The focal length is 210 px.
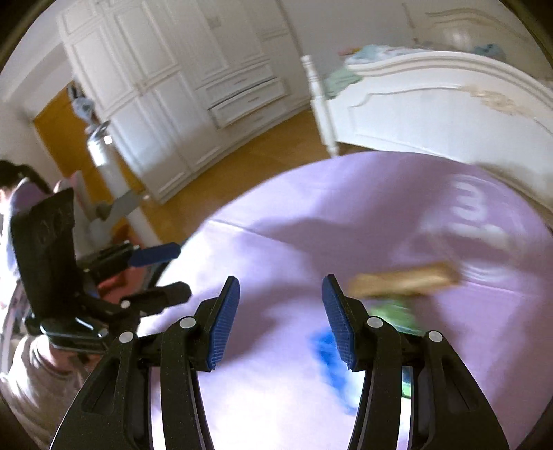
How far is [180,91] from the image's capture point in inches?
57.63

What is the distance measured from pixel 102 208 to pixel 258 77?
6.625 feet

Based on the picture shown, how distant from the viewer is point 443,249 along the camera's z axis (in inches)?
6.17

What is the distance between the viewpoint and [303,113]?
7.104ft

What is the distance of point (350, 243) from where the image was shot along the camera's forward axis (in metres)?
0.201

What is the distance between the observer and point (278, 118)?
2213 millimetres

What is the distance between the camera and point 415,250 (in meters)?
0.169

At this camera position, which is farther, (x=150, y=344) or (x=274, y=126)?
(x=274, y=126)

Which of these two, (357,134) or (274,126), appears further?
(274,126)

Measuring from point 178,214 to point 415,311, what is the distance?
166.7cm

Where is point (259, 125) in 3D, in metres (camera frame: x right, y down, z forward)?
(-0.194, -1.145, 2.112)

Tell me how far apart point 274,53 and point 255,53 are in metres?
0.249

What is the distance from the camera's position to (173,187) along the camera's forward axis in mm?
1848

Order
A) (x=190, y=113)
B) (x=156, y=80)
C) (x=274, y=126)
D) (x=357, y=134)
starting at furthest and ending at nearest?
(x=274, y=126), (x=190, y=113), (x=156, y=80), (x=357, y=134)

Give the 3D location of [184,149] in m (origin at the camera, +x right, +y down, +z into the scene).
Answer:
(-0.861, -0.758, 1.751)

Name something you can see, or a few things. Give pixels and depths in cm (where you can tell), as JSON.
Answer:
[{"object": "tan wrapper", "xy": [403, 280], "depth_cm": 15.3}, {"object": "seated person", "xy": [17, 194]}, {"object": "blue wrapper", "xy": [328, 356], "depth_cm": 13.7}]

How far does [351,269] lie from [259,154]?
66.63 inches

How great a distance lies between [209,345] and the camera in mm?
68
